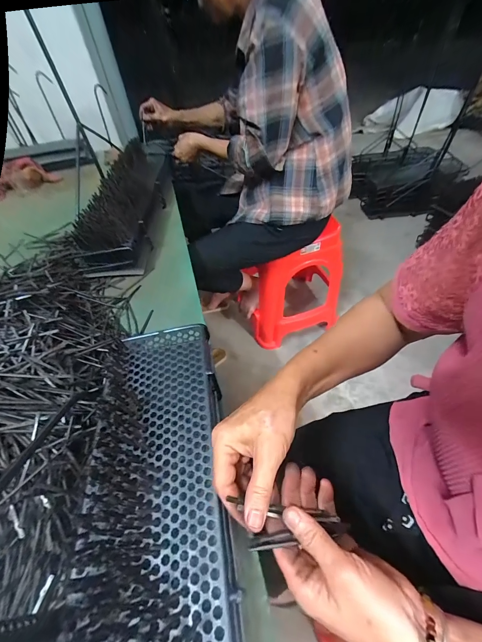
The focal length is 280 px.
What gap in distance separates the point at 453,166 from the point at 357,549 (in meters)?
2.519

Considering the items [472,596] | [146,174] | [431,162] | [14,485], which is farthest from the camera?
[431,162]

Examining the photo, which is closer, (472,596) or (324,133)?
(472,596)

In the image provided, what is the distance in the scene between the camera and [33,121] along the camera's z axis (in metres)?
1.468

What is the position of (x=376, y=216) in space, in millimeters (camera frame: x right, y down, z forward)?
(872, -670, 1794)

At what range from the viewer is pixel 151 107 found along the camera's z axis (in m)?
0.886

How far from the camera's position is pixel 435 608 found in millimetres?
206

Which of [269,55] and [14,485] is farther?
[269,55]

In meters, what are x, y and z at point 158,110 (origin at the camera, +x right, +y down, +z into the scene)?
(-0.261, -0.667, 0.886)

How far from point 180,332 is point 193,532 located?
24.7 cm

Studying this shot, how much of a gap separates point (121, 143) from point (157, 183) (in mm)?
1363

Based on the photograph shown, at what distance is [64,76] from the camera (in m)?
1.562

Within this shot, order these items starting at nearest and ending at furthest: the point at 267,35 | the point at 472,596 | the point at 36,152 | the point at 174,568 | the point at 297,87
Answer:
the point at 174,568
the point at 472,596
the point at 267,35
the point at 297,87
the point at 36,152

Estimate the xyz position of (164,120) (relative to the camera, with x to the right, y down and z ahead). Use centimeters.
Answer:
(-24.2, -64.0, 89.2)

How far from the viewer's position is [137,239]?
666 millimetres

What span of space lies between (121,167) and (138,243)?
270mm

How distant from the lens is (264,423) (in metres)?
0.250

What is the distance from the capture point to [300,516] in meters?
0.238

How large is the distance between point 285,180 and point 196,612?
81.9cm

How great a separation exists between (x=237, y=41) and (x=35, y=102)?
1.300m

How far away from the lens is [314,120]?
677 millimetres

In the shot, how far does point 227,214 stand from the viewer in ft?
3.461

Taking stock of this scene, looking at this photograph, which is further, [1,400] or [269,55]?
[269,55]
